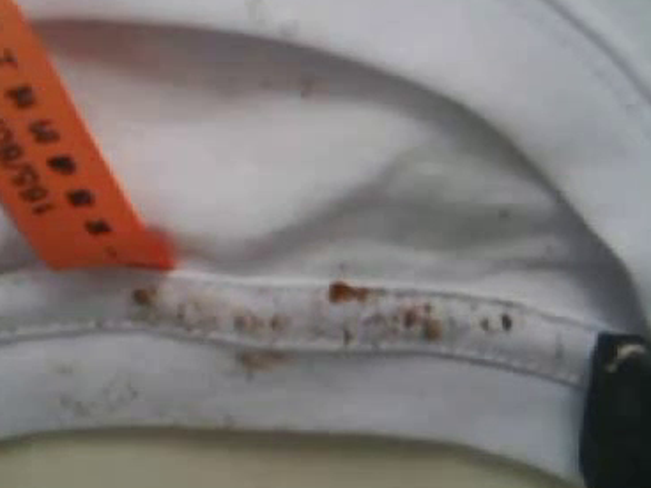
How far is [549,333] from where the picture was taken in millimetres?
130

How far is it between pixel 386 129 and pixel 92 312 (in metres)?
0.047

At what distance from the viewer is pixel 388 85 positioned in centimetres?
10.9

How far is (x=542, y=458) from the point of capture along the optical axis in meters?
0.138

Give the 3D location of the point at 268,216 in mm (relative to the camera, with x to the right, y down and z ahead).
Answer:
(-7, -4, 114)

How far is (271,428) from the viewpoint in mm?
130

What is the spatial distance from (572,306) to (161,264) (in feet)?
0.192

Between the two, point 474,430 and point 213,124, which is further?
point 474,430

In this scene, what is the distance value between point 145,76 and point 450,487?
0.256ft

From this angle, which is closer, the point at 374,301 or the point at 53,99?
the point at 53,99

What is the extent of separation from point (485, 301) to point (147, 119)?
0.177ft

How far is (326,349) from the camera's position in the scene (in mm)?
124

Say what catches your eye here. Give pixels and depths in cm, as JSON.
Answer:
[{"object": "ribbed collar", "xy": [262, 352], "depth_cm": 12.3}, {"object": "orange neck tag", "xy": [6, 89], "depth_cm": 9.4}]

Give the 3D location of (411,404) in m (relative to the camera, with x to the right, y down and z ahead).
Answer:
(0.012, 0.023, 0.131)

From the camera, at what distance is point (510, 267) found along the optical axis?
0.126 meters

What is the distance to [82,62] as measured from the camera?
0.106 metres

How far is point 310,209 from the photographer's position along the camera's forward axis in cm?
11.4
